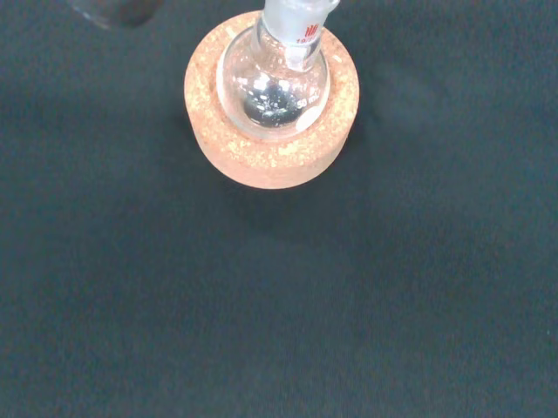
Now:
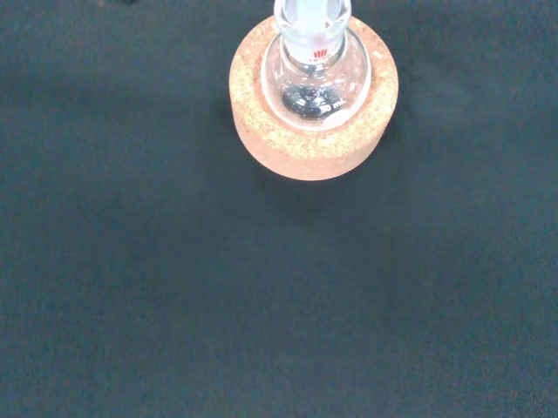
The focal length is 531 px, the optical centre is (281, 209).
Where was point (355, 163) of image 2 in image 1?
[318, 170]
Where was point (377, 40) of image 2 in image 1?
[336, 43]
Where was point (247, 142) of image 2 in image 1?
[206, 152]
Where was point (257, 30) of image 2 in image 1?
[212, 36]
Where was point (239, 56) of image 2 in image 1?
[193, 63]
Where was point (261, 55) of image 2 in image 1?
[216, 62]
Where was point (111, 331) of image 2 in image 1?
[71, 355]
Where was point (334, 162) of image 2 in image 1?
[296, 170]
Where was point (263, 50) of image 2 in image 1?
[219, 57]
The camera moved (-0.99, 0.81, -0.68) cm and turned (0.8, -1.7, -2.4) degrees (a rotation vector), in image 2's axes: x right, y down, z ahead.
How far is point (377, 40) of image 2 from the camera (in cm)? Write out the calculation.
Same point in image 1: (336, 43)
Lens distortion: small
Corrected for the turn = (336, 43) rotated by (-0.8, 1.7, 2.4) degrees = (358, 53)
Parallax in x = 358 − 377 = -19 px
Pixels from centre = 358 − 281 = 77 px
Depth = (focal length × move right − pixels from centre × move ahead) / parallax = (531 × (-0.99) − 77 × (-0.68)) / (-19) = (-525.69 − (-52.36)) / (-19) = -473.33 / (-19) = 24.9 cm
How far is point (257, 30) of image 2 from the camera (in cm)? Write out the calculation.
Same point in image 1: (212, 36)
Lens distortion: small
Corrected for the turn = (212, 36) rotated by (-0.8, 1.7, 2.4) degrees = (235, 42)
Parallax in x = 235 − 257 = -22 px
Pixels from centre = 235 − 281 = -46 px
Depth = (focal length × move right − pixels from centre × move ahead) / parallax = (531 × (-0.99) − (-46) × (-0.68)) / (-22) = (-525.69 − 31.28) / (-22) = -556.97 / (-22) = 25.3 cm
